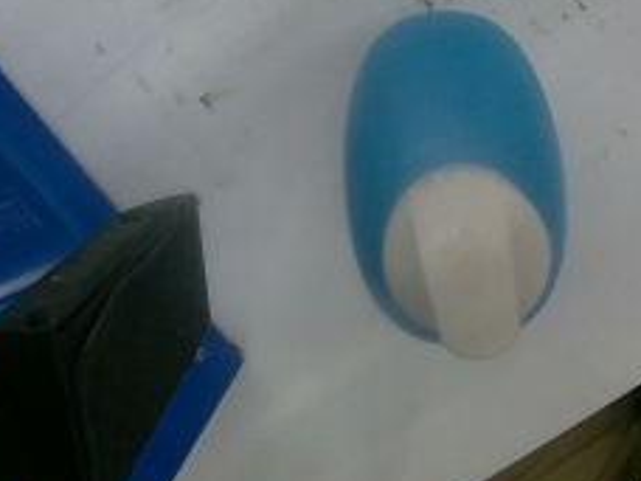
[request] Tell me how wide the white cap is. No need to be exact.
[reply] 3 centimeters
